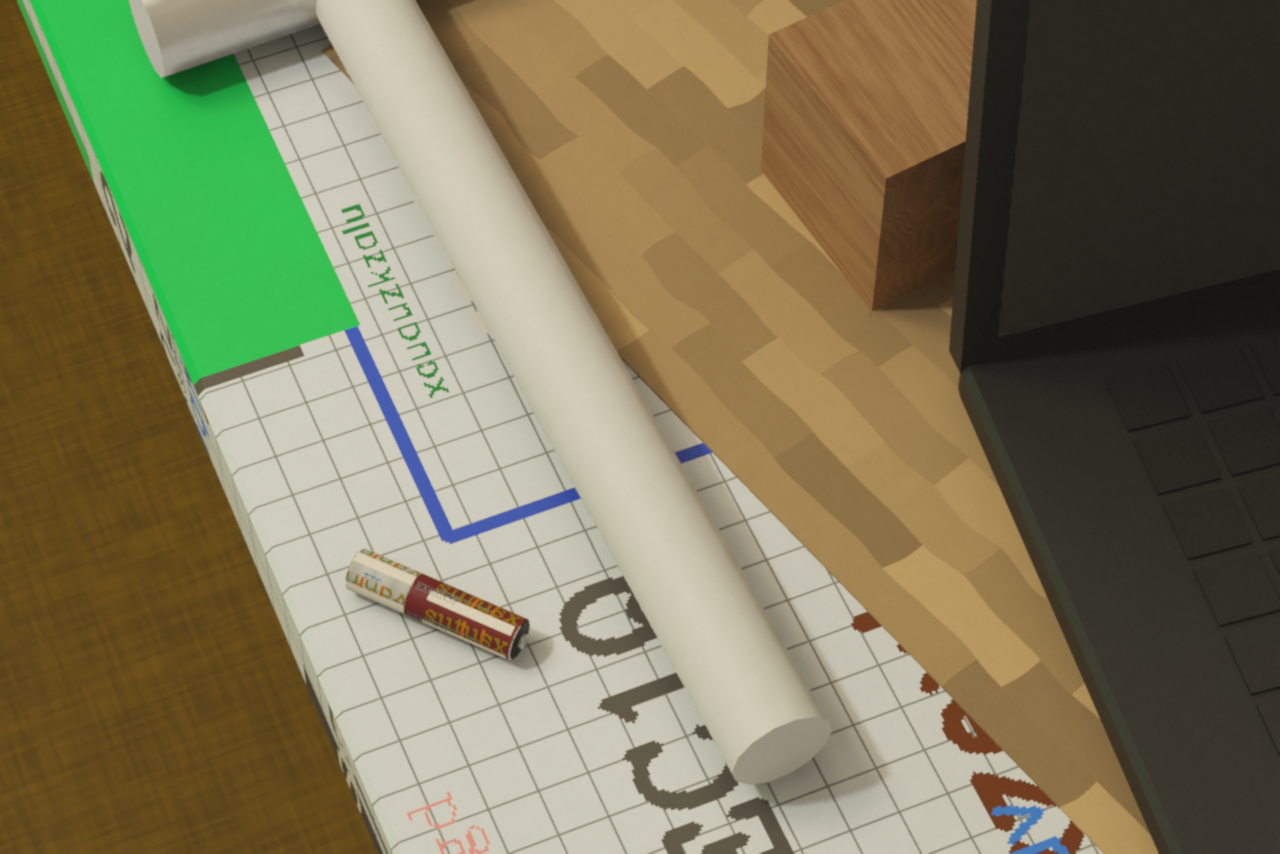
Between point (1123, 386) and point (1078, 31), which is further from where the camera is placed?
point (1123, 386)

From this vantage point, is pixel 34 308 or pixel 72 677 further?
pixel 34 308

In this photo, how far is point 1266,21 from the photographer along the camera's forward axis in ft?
2.43

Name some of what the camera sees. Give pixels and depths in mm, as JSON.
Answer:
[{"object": "block", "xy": [873, 136], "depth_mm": 793}]

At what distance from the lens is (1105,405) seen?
0.80 m

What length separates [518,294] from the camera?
2.625 feet

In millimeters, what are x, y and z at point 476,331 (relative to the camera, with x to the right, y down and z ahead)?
(-41, -24, 825)

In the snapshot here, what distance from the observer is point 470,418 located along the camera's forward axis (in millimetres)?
810

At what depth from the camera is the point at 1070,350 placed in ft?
2.65

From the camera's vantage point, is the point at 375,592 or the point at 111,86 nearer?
the point at 375,592

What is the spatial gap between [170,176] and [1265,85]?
0.924ft

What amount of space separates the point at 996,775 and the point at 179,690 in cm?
105.1

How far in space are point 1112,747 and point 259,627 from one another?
1.07 meters

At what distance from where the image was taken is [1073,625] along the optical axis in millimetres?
764

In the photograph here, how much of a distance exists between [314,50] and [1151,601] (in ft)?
0.89

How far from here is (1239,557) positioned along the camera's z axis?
30.40 inches

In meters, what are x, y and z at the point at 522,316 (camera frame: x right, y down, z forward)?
(-0.028, -0.027, 0.797)

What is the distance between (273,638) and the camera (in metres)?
1.77
